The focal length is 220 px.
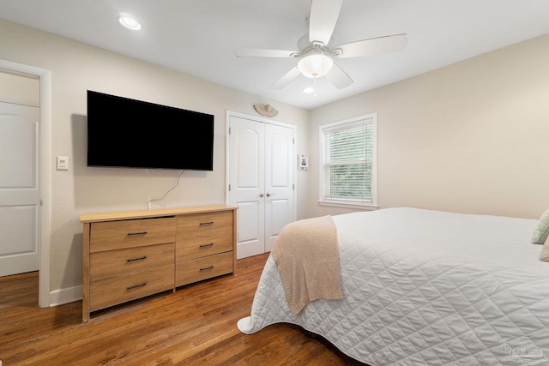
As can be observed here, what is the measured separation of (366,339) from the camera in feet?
3.88

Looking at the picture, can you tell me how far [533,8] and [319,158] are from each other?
260cm

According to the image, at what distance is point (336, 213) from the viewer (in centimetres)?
356

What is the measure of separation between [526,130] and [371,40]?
179 centimetres

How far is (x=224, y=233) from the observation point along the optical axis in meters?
2.52

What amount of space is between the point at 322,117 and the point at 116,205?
10.4ft

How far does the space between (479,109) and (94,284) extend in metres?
3.87

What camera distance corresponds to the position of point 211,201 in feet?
9.53

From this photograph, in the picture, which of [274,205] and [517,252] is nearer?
[517,252]

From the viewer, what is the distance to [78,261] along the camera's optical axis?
208 cm

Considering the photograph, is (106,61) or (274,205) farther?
(274,205)

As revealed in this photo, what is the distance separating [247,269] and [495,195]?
2.74 meters

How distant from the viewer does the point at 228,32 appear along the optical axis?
1940 mm

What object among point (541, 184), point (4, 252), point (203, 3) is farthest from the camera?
point (4, 252)

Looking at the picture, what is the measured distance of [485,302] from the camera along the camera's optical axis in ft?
2.78

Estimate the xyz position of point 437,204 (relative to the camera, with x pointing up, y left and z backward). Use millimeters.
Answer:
(-245, -1866, -2549)

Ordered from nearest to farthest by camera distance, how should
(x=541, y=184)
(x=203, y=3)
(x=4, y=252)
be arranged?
(x=203, y=3)
(x=541, y=184)
(x=4, y=252)

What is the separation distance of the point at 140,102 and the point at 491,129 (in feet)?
11.5

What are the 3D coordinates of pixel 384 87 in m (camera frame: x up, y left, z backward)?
(1.28, -1.47, -2.98)

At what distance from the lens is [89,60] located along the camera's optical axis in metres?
2.13

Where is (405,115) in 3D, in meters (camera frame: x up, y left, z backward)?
(0.85, -1.64, -2.80)

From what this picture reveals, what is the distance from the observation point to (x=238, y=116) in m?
3.12

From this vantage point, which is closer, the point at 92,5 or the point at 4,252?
the point at 92,5
